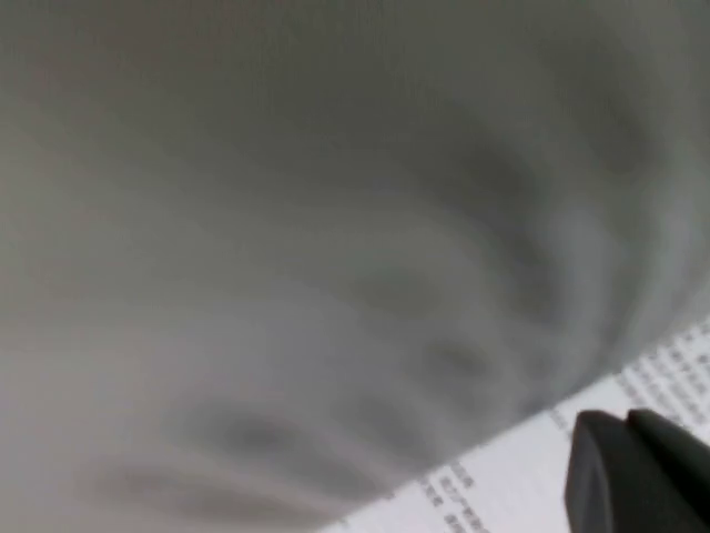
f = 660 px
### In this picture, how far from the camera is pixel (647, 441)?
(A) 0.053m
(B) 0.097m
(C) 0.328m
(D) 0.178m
(B)

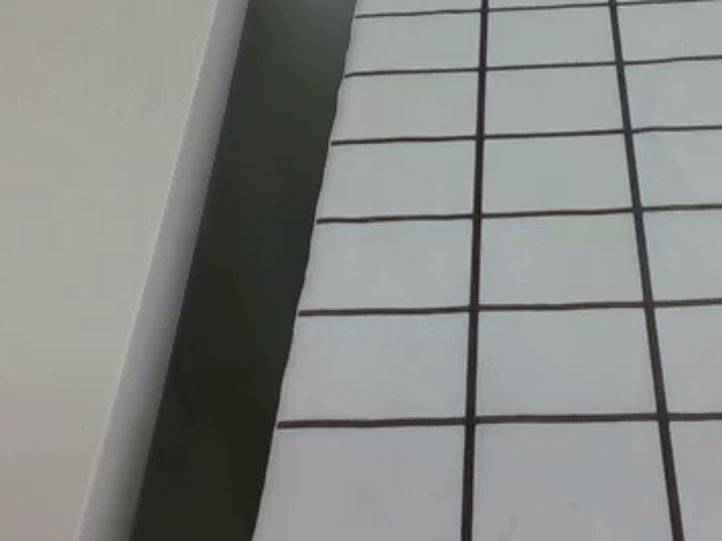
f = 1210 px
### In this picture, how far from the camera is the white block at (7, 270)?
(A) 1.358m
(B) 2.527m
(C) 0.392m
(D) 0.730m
(C)

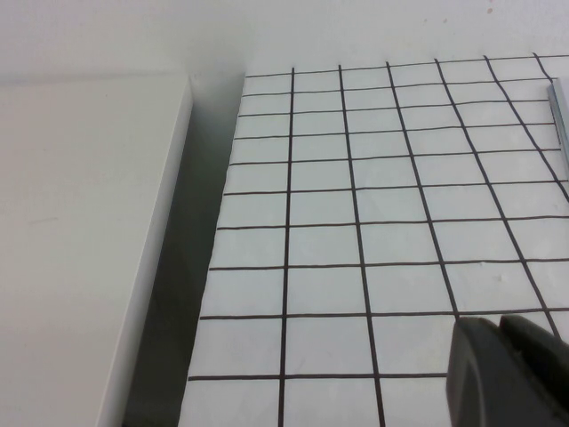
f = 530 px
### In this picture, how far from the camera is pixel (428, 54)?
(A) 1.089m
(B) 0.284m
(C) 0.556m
(C)

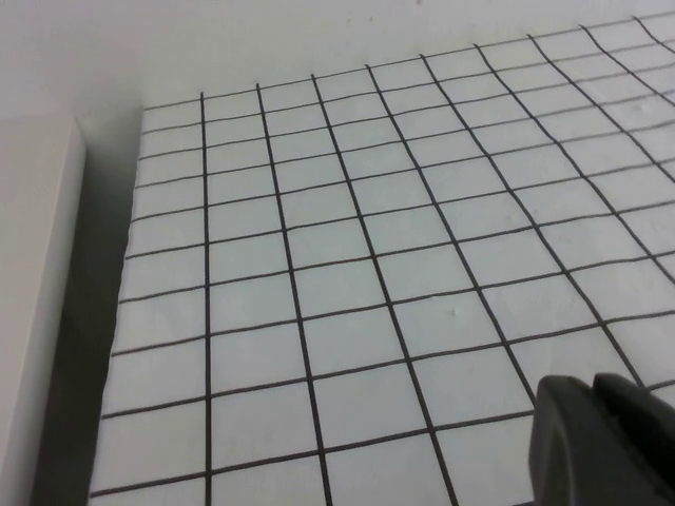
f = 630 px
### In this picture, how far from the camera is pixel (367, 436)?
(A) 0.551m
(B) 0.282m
(B)

